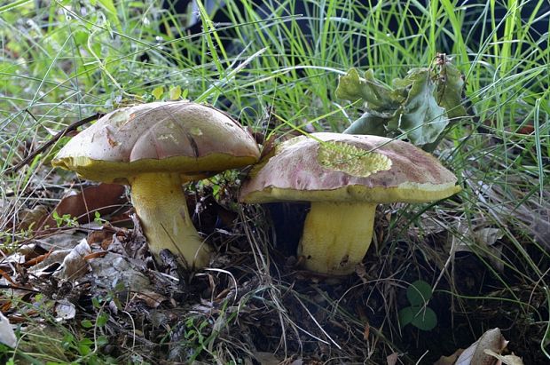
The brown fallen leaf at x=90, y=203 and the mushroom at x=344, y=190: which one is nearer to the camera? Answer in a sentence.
Depth-wise, of the brown fallen leaf at x=90, y=203 and the mushroom at x=344, y=190, the nearer is the mushroom.
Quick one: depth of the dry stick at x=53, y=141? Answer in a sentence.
From the lens, the dry stick at x=53, y=141 is about 46.1 cm away.
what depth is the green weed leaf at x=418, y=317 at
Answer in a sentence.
Relative to the camera, the green weed leaf at x=418, y=317 sits at a depth of 46.0 cm.
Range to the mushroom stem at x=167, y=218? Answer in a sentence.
In this image, the depth of the mushroom stem at x=167, y=218 is roughly 44.2 cm.
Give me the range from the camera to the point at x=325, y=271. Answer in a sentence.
The distance from the camera to the point at x=325, y=271 is 44.6 cm.
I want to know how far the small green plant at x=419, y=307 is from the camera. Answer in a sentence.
The small green plant at x=419, y=307 lies at roughly 46.3 cm from the camera.
